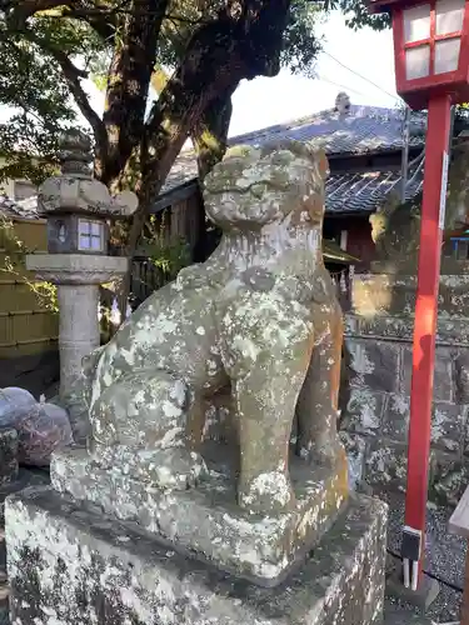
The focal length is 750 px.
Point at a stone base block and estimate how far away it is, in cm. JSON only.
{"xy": [214, 510], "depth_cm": 178.1}
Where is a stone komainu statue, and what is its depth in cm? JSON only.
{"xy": [231, 339], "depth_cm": 181.1}
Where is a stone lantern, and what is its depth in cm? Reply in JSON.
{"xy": [79, 253], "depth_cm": 425.1}
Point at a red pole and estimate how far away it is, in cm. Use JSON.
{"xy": [427, 316], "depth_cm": 250.5}
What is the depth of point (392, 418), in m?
3.112
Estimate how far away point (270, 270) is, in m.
1.846
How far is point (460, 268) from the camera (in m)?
3.025
